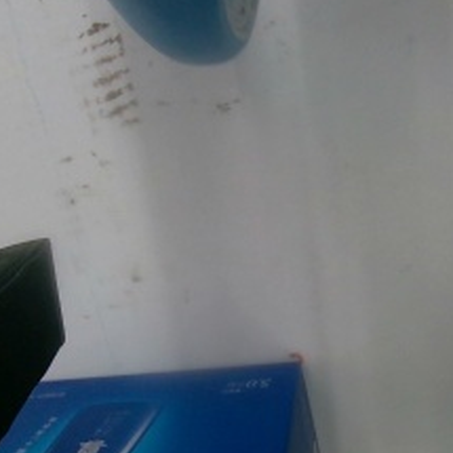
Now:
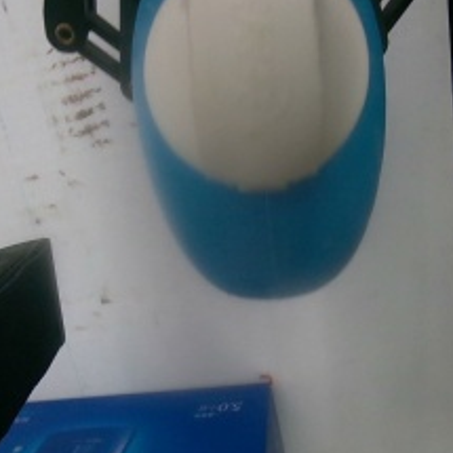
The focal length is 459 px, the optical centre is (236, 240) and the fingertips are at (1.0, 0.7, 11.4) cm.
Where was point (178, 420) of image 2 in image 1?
[205, 396]
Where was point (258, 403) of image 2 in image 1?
[286, 382]
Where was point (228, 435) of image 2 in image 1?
[254, 412]
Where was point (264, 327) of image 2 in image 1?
[293, 305]
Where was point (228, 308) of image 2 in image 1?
[257, 285]
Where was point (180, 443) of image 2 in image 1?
[206, 417]
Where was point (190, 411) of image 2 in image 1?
[218, 388]
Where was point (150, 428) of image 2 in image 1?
[178, 403]
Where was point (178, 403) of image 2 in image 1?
[205, 380]
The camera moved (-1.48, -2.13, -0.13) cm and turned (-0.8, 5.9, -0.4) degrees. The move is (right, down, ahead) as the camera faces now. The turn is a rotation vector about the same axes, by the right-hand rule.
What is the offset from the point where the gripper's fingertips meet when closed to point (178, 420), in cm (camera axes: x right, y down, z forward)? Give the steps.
In image 1: (205, 396)
Lens distortion: small
Corrected for the turn = (205, 396) rotated by (0.8, -5.9, 0.4) degrees = (156, 390)
Shift in y = 390 - 420 = -30 px
Pixels from centre = 390 - 240 = 150 px
Depth = (focal length × move down - pixels from centre × move ahead) / shift = (459 × (-2.13) - 150 × (-0.13)) / (-30) = (-977.67 - (-19.5)) / (-30) = -958.17 / (-30) = 31.9 cm
Right of the camera = (x - centre x) × depth / focal length = (178 - 236) × 31.9 / 459 = -4.0 cm
Down from the camera = (y - centre y) × depth / focal length = (420 - 240) × 31.9 / 459 = 12.5 cm
Offset = (right, down, depth) - fingertips = (-4.0, 12.5, 31.9) - (1.0, 0.7, 11.4) = (-5.0, 11.8, 20.5) cm
Between the fingers? no
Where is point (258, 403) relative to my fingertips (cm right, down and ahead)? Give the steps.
In image 1: (286, 382)
Lens distortion: small
Corrected for the turn = (286, 382) rotated by (0.8, -5.9, 0.4) degrees = (237, 374)
Shift in y = 374 - 403 = -29 px
Pixels from centre = 374 - 240 = 134 px
Depth = (focal length × move down - pixels from centre × move ahead) / shift = (459 × (-2.13) - 134 × (-0.13)) / (-29) = (-977.67 - (-17.42)) / (-29) = -960.25 / (-29) = 33.1 cm
Right of the camera = (x - centre x) × depth / focal length = (258 - 236) × 33.1 / 459 = 1.6 cm
Down from the camera = (y - centre y) × depth / focal length = (403 - 240) × 33.1 / 459 = 11.8 cm
Offset = (right, down, depth) - fingertips = (1.6, 11.8, 33.1) - (1.0, 0.7, 11.4) = (0.6, 11.1, 21.7) cm
Between the fingers? no
